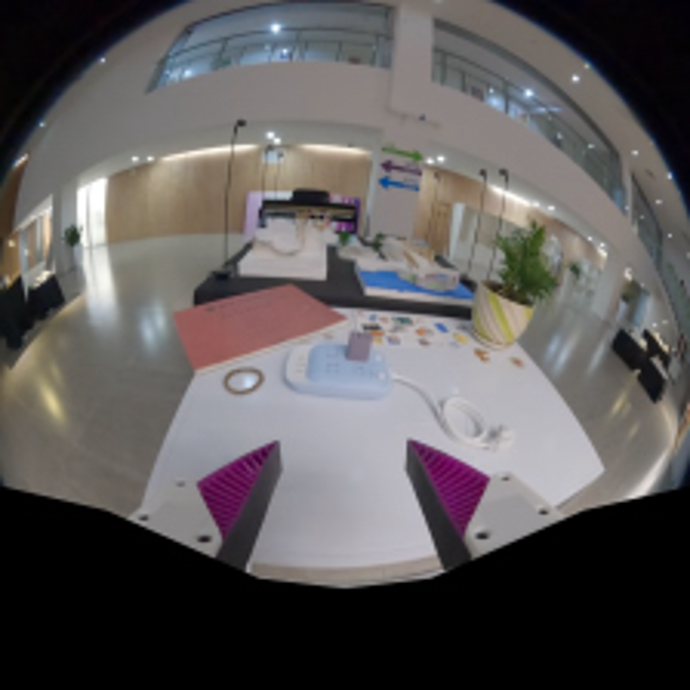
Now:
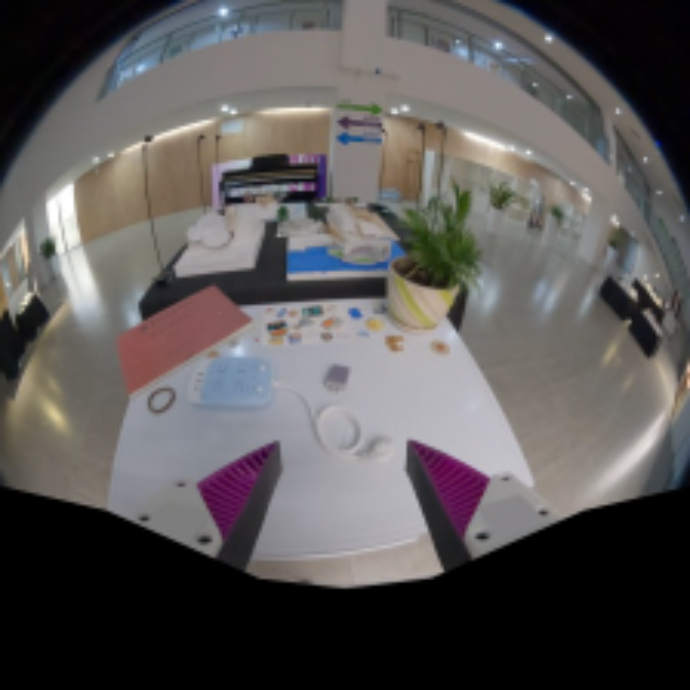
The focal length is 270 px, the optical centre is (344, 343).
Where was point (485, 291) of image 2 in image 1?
hidden
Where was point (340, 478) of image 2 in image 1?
[474, 466]
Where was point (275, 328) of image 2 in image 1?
[371, 329]
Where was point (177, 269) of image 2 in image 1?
[241, 266]
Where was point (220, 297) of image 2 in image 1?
[302, 294]
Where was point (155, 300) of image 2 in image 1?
[214, 291]
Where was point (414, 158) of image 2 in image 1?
[443, 210]
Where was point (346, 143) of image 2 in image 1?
[387, 187]
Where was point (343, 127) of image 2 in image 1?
[385, 171]
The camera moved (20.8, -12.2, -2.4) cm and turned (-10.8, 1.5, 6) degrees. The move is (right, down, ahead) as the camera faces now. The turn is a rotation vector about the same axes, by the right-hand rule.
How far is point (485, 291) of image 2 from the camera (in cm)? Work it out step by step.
In image 1: hidden, so can't triangulate
Estimated depth ~ 254.9 cm
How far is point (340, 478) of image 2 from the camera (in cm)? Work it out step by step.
In image 1: (474, 466)
Lens distortion: too large to triangulate
Estimated depth ~ 39.7 cm
